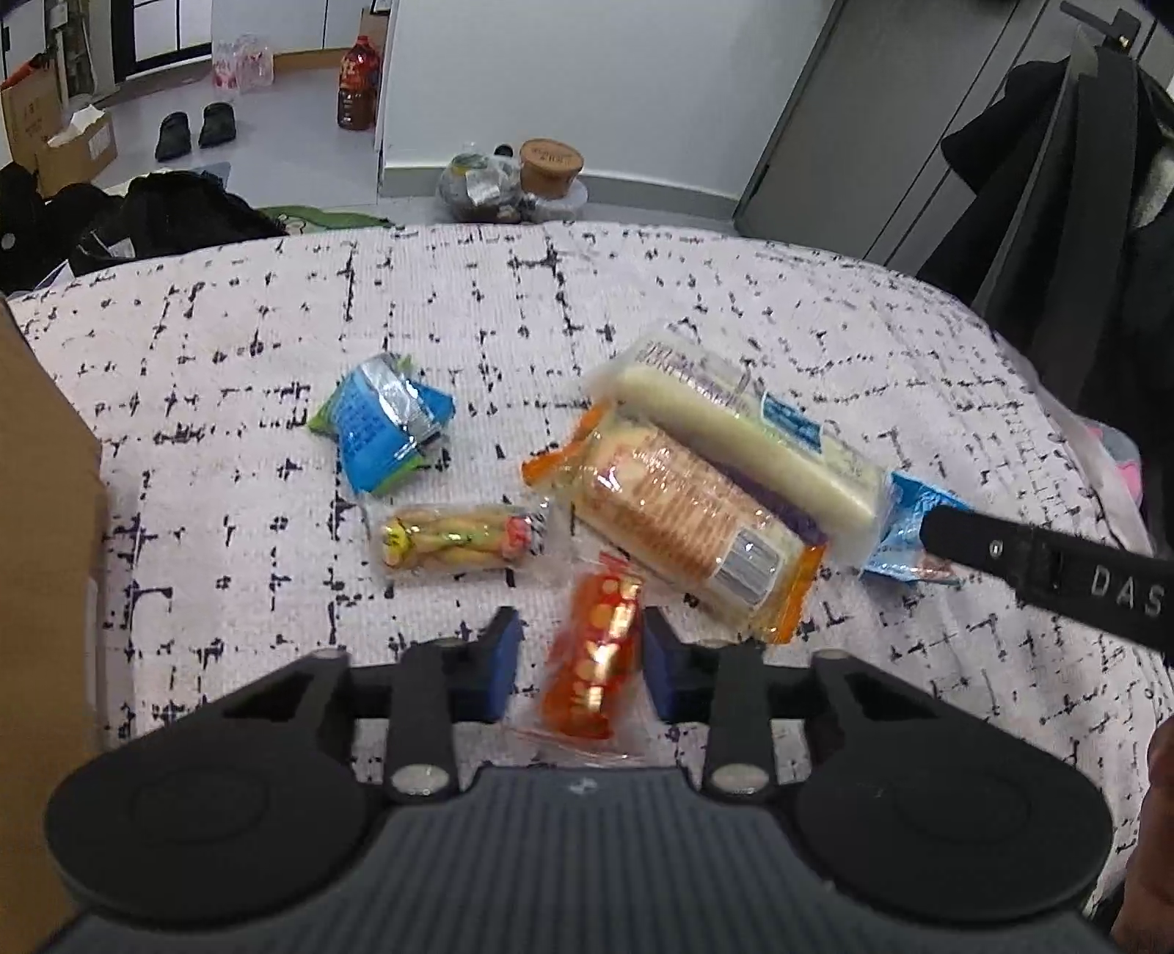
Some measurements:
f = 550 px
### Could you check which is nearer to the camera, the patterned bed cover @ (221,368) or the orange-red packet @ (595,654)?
Should be the orange-red packet.

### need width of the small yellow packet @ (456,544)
2.0 cm or so.

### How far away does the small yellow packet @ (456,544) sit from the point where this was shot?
I'd say 16.3 cm.

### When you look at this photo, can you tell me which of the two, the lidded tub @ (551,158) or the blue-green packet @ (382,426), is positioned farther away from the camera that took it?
the lidded tub

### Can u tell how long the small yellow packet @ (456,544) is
About 5.4 cm.

